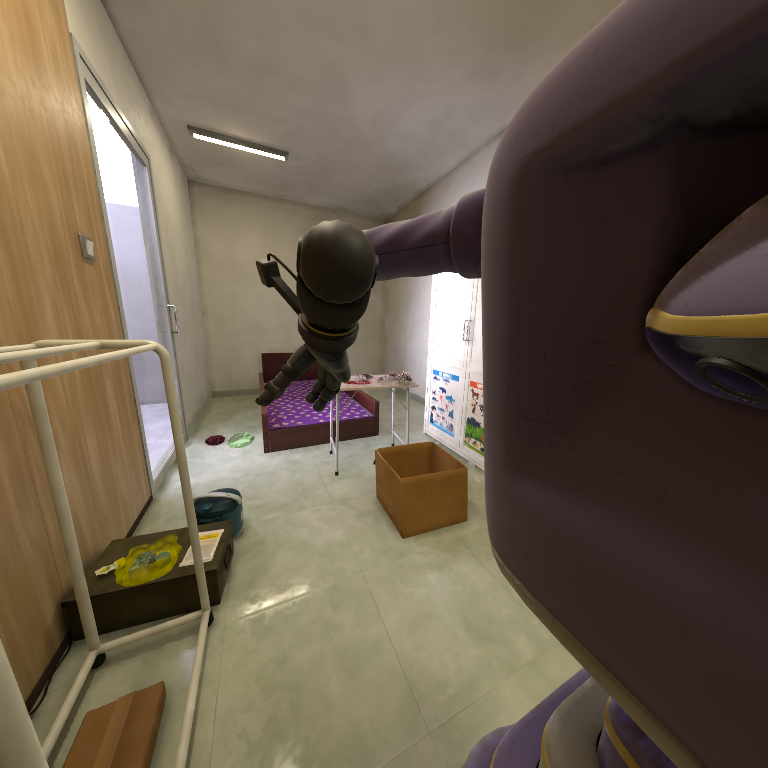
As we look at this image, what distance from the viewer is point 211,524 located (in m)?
1.17

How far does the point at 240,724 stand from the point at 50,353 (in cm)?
98.6

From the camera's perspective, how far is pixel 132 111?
1.69 m

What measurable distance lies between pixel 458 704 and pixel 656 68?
1.20m

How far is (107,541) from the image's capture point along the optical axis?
3.644ft

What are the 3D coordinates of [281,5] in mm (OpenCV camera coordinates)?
(-524, -1936, 1392)

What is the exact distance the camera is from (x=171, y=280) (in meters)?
2.25

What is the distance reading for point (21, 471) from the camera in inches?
29.31

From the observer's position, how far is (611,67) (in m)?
0.12

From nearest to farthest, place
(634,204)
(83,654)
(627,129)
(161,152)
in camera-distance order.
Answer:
(627,129), (634,204), (83,654), (161,152)

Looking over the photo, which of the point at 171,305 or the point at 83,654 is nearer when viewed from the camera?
the point at 83,654

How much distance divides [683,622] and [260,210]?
14.569ft

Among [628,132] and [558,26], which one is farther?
[558,26]

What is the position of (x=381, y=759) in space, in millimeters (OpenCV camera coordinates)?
(-6, 897, 650)

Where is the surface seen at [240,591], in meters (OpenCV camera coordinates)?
(-0.552, 0.798, 1.047)

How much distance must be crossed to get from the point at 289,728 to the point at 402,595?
475 mm

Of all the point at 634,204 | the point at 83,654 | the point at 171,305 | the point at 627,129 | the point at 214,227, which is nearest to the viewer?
the point at 627,129

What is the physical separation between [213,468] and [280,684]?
1.48m

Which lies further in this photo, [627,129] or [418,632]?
[418,632]

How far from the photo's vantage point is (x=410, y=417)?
10.122 ft

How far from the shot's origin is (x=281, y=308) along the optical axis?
3.82 metres

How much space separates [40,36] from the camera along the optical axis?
3.084 feet

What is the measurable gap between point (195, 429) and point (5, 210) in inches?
86.17
